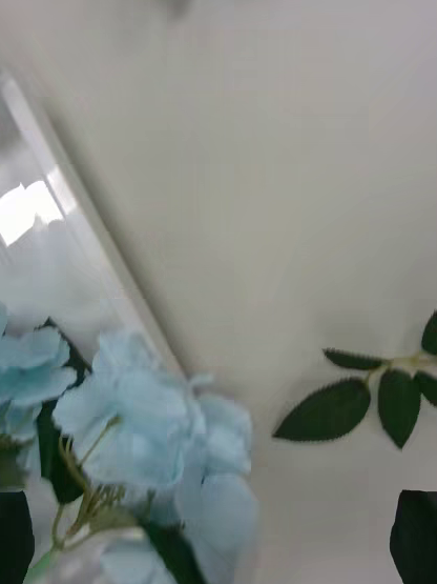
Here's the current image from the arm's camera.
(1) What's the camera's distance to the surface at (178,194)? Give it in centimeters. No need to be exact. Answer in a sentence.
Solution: I'd say 30 centimetres.
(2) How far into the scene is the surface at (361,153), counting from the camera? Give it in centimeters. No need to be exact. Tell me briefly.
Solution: Around 30 centimetres.
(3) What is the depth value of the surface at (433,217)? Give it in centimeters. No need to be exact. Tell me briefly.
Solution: Somewhere near 31 centimetres.
